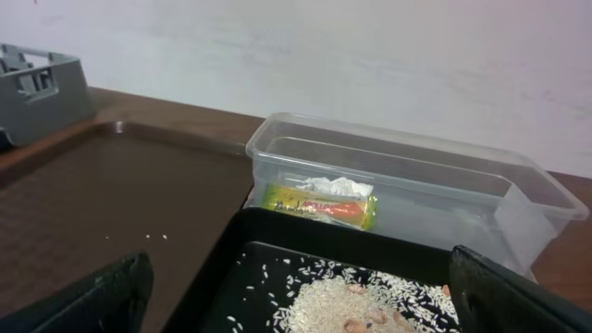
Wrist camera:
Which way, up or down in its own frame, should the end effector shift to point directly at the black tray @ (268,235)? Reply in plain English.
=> To aim directly at the black tray @ (268,235), the end effector must shift, in its own frame, down.
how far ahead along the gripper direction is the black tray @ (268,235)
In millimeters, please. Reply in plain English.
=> To be level with the black tray @ (268,235), the gripper must still advance 189 mm.
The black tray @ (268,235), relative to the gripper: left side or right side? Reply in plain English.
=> To grasp the black tray @ (268,235), the jaws have to slide left.
